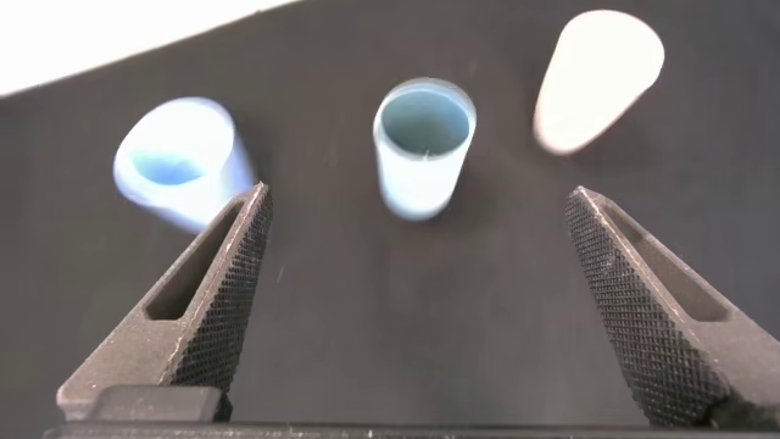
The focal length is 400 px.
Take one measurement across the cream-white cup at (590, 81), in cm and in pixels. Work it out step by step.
Actual size ≈ 7.8 cm
Opposite edges: (556, 46), (623, 114)
Apparent size = sqrt((623 - 556)^2 + (114 - 46)^2) = 95 px
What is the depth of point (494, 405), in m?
0.292
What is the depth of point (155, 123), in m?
0.296
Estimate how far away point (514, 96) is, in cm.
40.8
